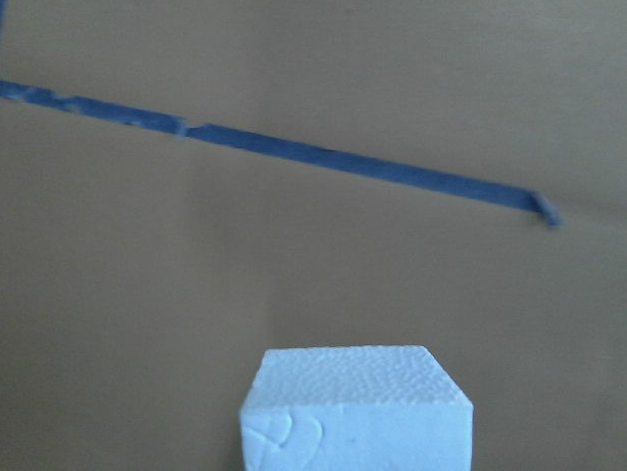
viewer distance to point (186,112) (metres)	0.25
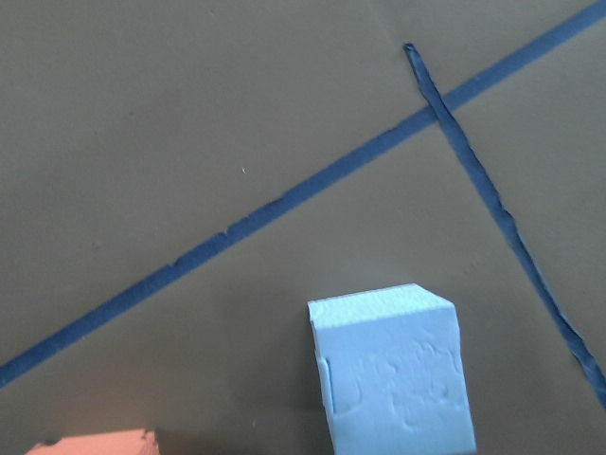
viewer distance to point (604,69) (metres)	0.24
